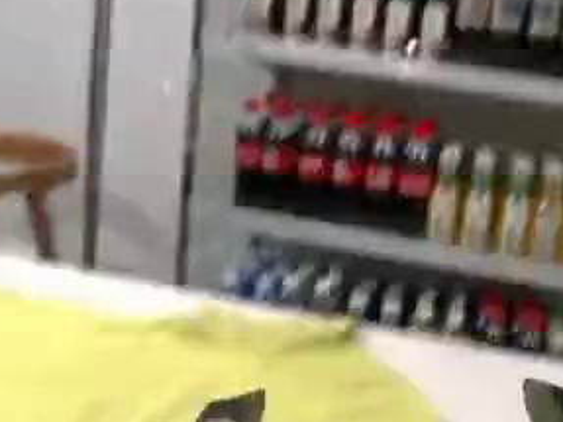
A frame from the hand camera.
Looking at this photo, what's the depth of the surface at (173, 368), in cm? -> 51.0 centimetres
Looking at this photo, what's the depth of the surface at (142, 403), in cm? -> 44.9 centimetres
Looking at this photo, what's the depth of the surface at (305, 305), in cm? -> 143.3 centimetres
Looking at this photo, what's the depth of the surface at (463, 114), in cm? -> 159.6 centimetres
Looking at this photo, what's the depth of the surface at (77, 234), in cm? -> 224.7 centimetres
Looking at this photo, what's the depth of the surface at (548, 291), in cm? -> 138.3 centimetres
